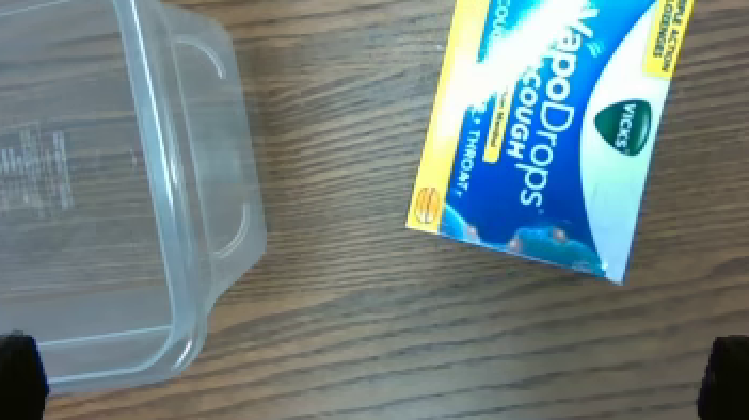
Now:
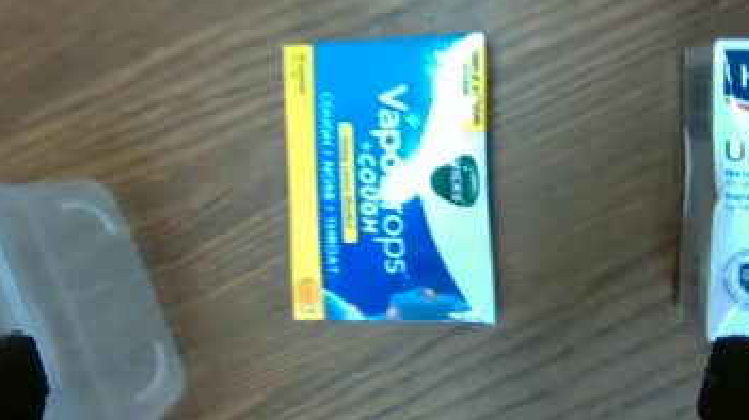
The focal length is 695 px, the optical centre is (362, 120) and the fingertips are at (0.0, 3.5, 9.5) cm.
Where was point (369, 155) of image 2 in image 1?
[537, 75]
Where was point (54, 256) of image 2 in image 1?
[183, 89]
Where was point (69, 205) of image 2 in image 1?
[194, 44]
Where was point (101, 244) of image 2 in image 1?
[216, 95]
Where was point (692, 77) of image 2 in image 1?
out of view
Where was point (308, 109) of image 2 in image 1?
[480, 9]
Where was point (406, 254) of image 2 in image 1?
[546, 188]
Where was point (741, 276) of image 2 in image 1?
out of view
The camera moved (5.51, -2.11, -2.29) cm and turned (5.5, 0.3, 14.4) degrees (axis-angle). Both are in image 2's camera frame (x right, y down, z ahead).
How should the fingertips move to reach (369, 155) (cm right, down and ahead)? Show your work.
Match in image 1: (537, 75)
Lens distortion: small
With the camera's turn undone = (537, 75) rotated by (-5.5, -0.3, -14.4) degrees = (524, 100)
Shift in x = 524 − 369 = 155 px
Pixels from centre = 524 − 362 = 162 px
Depth = (focal length × move right − pixels from centre × move ahead) / shift = (695 × 5.51 − 162 × (-2.29)) / 155 = (3829.45 − (-370.98)) / 155 = 4200.43 / 155 = 27.1 cm
Right of the camera = (x − centre x) × depth / focal length = (369 − 362) × 27.1 / 695 = 0.3 cm
Down from the camera = (y − centre y) × depth / focal length = (155 − 120) × 27.1 / 695 = 1.4 cm
Offset = (right, down, depth) − fingertips = (0.3, 1.4, 27.1) − (0.0, 3.5, 9.5) = (0.3, -2.1, 17.6) cm
Between the fingers? no
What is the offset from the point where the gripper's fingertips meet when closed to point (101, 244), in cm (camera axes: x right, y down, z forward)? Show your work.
Match in image 1: (216, 95)
Lens distortion: small
With the camera's turn undone = (216, 95) rotated by (-5.5, -0.3, -14.4) degrees = (218, 199)
Shift in x = 218 − 101 = 117 px
Pixels from centre = 218 − 362 = -144 px
Depth = (focal length × move right − pixels from centre × move ahead) / shift = (695 × 5.51 − (-144) × (-2.29)) / 117 = (3829.45 − 329.76) / 117 = 3499.69 / 117 = 29.9 cm
Right of the camera = (x − centre x) × depth / focal length = (101 − 362) × 29.9 / 695 = -11.2 cm
Down from the camera = (y − centre y) × depth / focal length = (244 − 120) × 29.9 / 695 = 5.3 cm
Offset = (right, down, depth) − fingertips = (-11.2, 5.3, 29.9) − (0.0, 3.5, 9.5) = (-11.2, 1.8, 20.4) cm
Between the fingers? no
